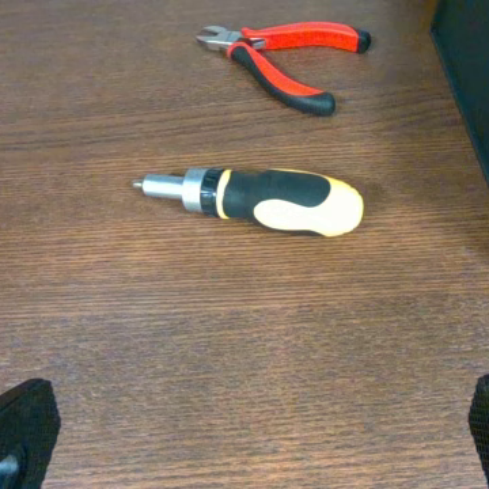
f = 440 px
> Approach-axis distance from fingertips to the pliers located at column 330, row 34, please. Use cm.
About 24cm along the axis.
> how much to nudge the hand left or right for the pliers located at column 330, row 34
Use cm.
Estimate: 4cm right.
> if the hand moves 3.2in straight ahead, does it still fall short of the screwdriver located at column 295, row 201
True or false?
True.
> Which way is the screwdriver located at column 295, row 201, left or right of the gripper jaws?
Hmm, right.
